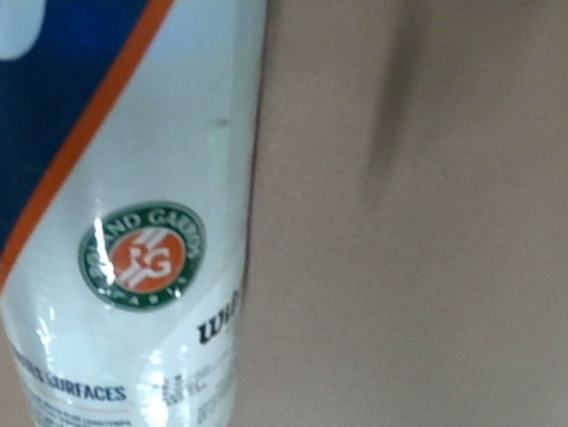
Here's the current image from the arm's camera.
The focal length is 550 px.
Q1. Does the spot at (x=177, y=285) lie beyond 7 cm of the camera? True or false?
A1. True.

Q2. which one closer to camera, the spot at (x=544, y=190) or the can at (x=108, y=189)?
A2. Comparing the spot at (x=544, y=190) and the can at (x=108, y=189), the smaller distance from the camera belongs to the can at (x=108, y=189).

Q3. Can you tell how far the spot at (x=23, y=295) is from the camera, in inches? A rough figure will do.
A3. Relative to the camera, the spot at (x=23, y=295) sits at a depth of 5 in.

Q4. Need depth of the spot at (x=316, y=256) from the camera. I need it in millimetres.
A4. The spot at (x=316, y=256) has a depth from the camera of 215 mm.

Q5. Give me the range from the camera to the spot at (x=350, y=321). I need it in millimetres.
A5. Relative to the camera, the spot at (x=350, y=321) sits at a depth of 237 mm.

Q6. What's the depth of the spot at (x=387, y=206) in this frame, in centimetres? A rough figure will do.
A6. The spot at (x=387, y=206) is at a depth of 20 cm.

